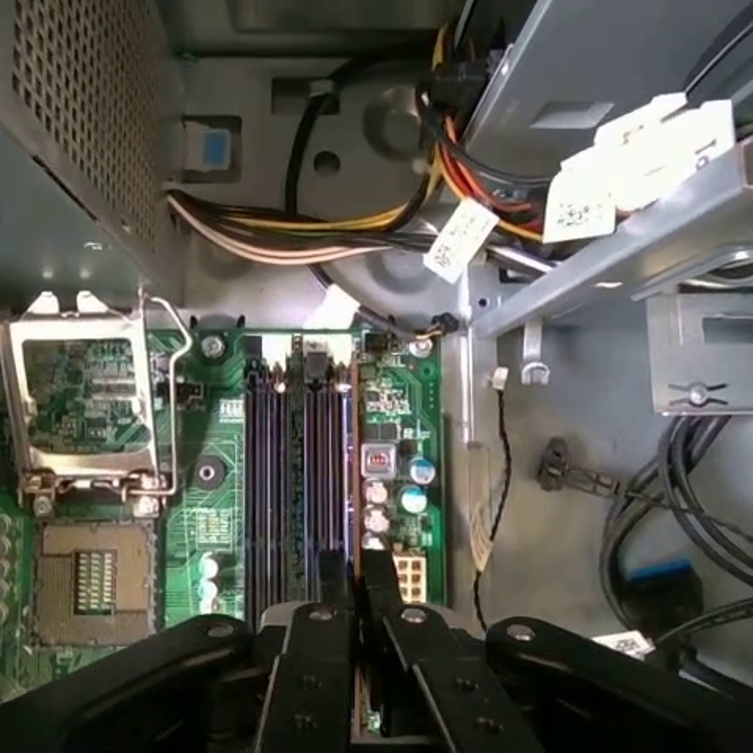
Q1. How wide is the open processor socket where the fingers would close on it? A rough figure will do.
A1. about 4 cm

Q2. Let me know the depth of the open processor socket. A rough figure will do.
A2. about 21 cm

